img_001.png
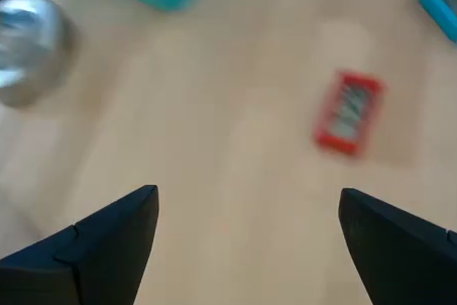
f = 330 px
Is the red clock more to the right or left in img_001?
right
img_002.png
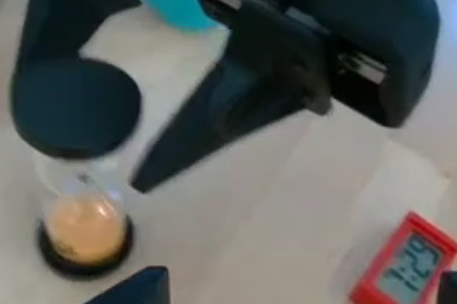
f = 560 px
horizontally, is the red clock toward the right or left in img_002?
right
